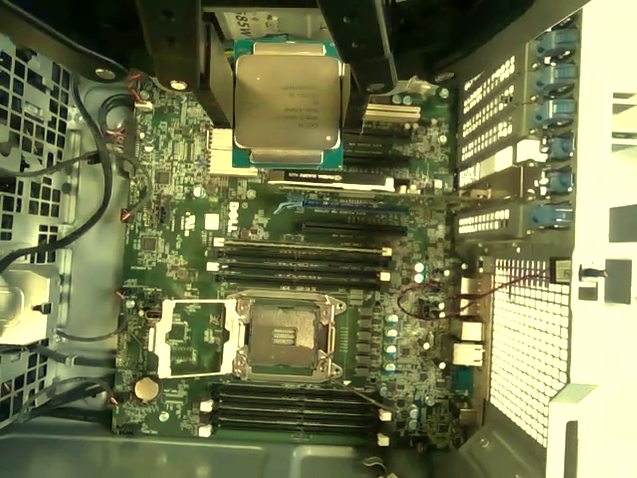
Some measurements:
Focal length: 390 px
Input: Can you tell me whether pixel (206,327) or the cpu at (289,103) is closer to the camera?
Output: The cpu at (289,103).
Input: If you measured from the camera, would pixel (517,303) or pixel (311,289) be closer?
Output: Pixel (517,303).
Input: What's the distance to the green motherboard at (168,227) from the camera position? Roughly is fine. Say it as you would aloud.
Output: Three hundred forty-two millimetres.
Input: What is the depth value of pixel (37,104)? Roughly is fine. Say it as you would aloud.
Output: Three hundred eleven millimetres.
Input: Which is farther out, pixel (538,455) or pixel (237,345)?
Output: Pixel (237,345).
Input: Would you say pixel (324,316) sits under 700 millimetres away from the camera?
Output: Yes.
